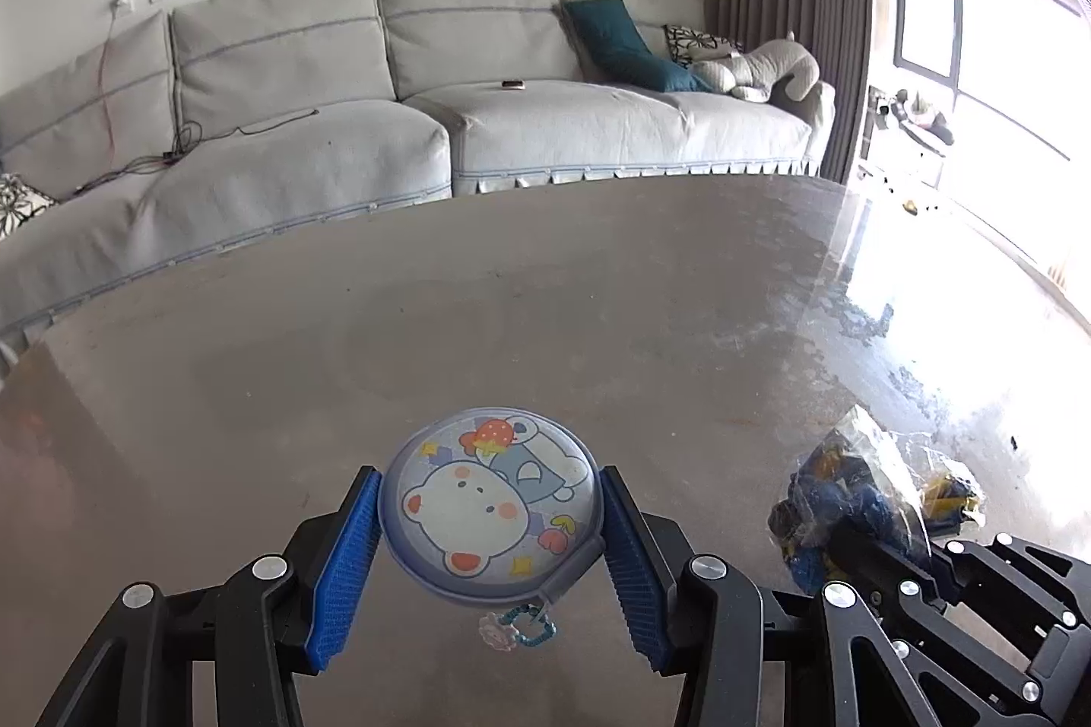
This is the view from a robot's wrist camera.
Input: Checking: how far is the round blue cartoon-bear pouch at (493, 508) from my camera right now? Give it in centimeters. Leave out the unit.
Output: 10
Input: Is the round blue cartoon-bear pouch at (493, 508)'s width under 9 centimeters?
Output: Yes.
